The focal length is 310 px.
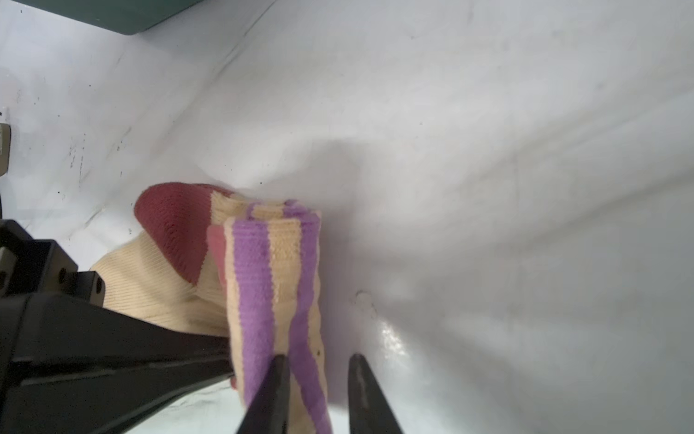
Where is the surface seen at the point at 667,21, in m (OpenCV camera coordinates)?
(0.075, -0.043, 0.078)

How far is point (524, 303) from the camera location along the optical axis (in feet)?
0.324

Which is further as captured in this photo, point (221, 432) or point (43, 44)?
point (43, 44)

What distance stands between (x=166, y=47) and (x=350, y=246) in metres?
0.166

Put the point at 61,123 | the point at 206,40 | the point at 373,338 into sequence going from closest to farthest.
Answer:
the point at 373,338
the point at 206,40
the point at 61,123

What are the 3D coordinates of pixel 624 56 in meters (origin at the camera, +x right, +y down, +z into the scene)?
(0.068, -0.038, 0.082)

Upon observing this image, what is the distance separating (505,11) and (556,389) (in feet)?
0.337

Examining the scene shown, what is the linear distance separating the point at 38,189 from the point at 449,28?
430 mm

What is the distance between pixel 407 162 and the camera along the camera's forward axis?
110 mm

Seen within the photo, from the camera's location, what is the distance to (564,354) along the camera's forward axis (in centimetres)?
9.6

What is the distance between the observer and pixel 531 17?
9.0 cm

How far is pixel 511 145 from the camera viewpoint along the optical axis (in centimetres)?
9.5

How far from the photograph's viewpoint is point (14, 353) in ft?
0.282

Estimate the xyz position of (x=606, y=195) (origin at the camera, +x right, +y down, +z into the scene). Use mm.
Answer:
(66, -6, 87)

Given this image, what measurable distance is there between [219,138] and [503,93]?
0.130 m

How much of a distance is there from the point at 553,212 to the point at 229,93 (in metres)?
0.144

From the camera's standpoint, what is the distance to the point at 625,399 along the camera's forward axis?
9.1cm

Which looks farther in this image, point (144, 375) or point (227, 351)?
point (227, 351)

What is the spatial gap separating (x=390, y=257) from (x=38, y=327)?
0.385ft

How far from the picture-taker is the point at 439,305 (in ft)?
0.364

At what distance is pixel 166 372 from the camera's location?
0.109m

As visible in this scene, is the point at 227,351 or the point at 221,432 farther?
the point at 221,432

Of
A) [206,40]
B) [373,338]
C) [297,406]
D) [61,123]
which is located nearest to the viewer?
[297,406]
